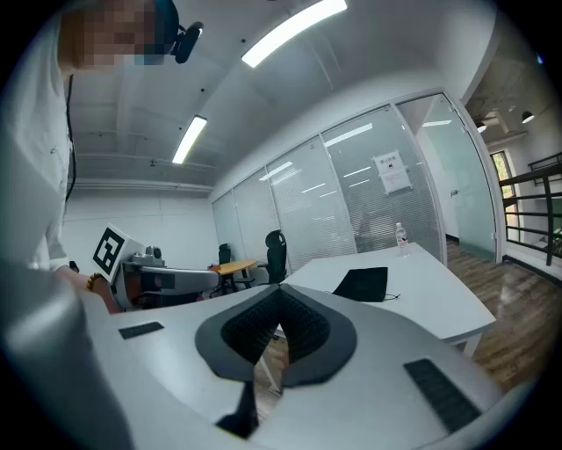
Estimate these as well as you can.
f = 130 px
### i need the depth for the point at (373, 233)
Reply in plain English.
The z-distance from the camera to the point at (373, 233) is 1.43 m.

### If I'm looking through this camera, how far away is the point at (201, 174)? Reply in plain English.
From the lens, the point at (201, 174) is about 3.47 m away.

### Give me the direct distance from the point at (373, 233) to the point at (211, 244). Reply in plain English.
Measured in 3D, the distance from the point at (373, 233) to the point at (211, 244) is 3.58 m.

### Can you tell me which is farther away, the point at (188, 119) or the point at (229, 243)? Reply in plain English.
Between the point at (188, 119) and the point at (229, 243), the greater distance from the camera belongs to the point at (229, 243).

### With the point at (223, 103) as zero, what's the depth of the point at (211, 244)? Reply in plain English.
Behind the point at (223, 103), at a greater camera distance, sits the point at (211, 244), by 1.45 m.

